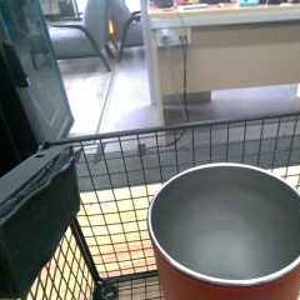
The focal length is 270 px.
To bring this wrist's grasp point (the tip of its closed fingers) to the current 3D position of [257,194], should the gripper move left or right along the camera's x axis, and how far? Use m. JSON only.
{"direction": "right", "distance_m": 0.045}

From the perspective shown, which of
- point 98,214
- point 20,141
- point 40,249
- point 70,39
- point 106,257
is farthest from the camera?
point 70,39

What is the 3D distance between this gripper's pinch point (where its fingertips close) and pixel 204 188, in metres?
0.073

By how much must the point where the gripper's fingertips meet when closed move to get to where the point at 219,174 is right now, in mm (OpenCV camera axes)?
(22, 14, 66)

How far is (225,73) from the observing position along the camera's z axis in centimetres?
143.1

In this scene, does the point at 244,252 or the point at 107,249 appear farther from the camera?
the point at 107,249

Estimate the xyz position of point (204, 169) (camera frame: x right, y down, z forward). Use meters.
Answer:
(0.036, 0.013, 0.175)

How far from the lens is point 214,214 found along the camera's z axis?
179 millimetres

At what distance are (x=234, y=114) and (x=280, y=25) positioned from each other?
2.474 feet

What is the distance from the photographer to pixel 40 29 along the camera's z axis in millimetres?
1504

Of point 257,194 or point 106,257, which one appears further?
point 106,257

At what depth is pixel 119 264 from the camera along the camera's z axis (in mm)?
281

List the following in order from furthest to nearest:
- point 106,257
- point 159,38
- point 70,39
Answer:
point 70,39, point 159,38, point 106,257

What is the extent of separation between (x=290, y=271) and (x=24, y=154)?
4.286 ft

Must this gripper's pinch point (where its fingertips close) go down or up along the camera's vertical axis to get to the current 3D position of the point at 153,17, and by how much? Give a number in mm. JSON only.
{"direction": "up", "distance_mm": 626}

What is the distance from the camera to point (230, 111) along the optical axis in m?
2.005

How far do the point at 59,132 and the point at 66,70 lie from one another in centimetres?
171.8

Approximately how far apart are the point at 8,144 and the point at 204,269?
3.890 ft

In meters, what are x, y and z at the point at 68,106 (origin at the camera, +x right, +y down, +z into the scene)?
(-0.524, -0.282, 1.849)

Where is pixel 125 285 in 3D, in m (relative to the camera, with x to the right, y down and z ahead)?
(-0.022, 0.129, 0.261)

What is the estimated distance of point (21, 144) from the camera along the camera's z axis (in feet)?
4.079

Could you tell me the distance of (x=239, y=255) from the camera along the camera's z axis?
0.170 meters

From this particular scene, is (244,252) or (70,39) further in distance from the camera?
(70,39)

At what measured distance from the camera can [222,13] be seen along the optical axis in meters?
1.269

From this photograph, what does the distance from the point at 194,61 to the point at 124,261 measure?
1.278m

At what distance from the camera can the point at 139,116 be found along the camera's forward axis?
200.8 cm

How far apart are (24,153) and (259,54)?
4.089 feet
